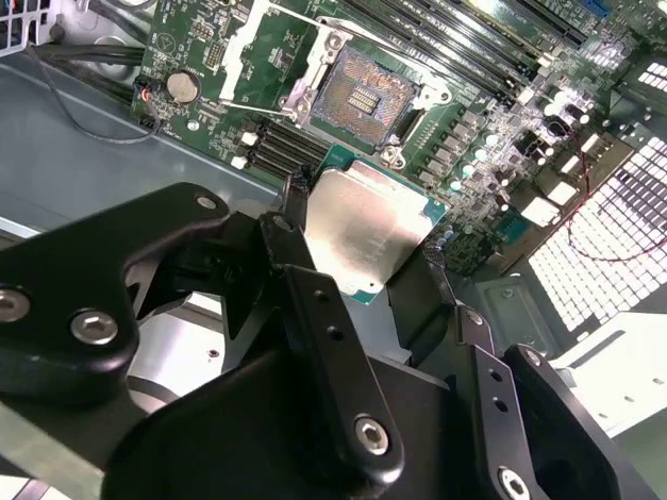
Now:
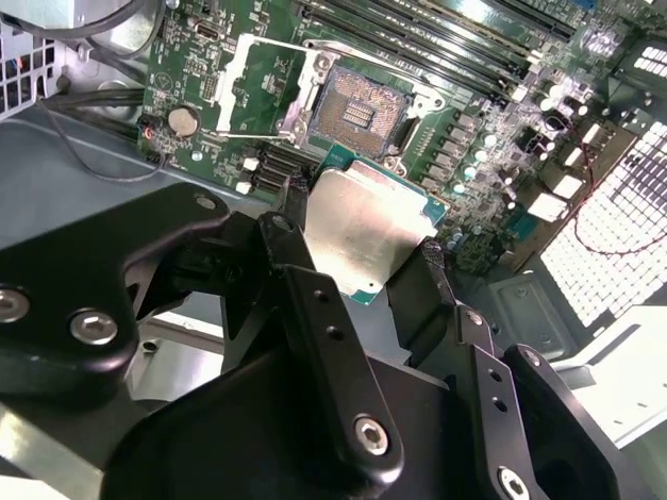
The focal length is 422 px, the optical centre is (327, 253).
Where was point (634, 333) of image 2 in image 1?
[618, 339]
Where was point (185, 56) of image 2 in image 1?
[192, 19]
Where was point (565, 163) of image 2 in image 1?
[561, 170]
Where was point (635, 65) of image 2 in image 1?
[640, 79]
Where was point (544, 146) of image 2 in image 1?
[542, 151]
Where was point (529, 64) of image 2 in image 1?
[538, 66]
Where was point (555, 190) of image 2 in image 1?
[550, 196]
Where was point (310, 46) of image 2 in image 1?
[323, 22]
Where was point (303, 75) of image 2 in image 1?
[313, 51]
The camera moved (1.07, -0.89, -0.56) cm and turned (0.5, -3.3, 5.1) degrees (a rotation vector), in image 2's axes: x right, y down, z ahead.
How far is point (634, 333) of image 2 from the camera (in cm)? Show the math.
Same point in image 1: (618, 339)
Lens distortion: small
With the camera's turn undone = (618, 339) rotated by (-0.5, 3.3, -5.1) degrees = (663, 318)
Disparity in x = 663 - 634 = 29 px
Pixels from centre = 663 - 327 = 336 px
Depth = (focal length * move right - pixels from centre * move ahead) / disparity = (422 * 1.07 - 336 * (-0.56)) / 29 = (451.54 - (-188.16)) / 29 = 639.7 / 29 = 22.1 cm
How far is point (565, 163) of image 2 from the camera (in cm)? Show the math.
Same point in image 1: (561, 170)
Lens distortion: small
With the camera's turn undone = (561, 170) rotated by (-0.5, 3.3, -5.1) degrees = (585, 149)
Disparity in x = 585 - 565 = 20 px
Pixels from centre = 585 - 327 = 258 px
Depth = (focal length * move right - pixels from centre * move ahead) / disparity = (422 * 1.07 - 258 * (-0.56)) / 20 = (451.54 - (-144.48)) / 20 = 596.02 / 20 = 29.8 cm
